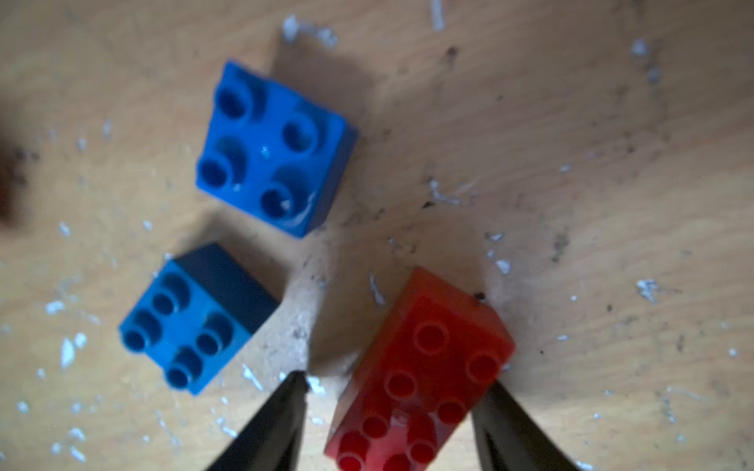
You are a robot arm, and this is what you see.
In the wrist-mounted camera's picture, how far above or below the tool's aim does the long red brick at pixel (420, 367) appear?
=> Moving 26 mm up aligns it.
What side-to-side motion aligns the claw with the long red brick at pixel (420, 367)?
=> Estimate: 11 mm to the right.
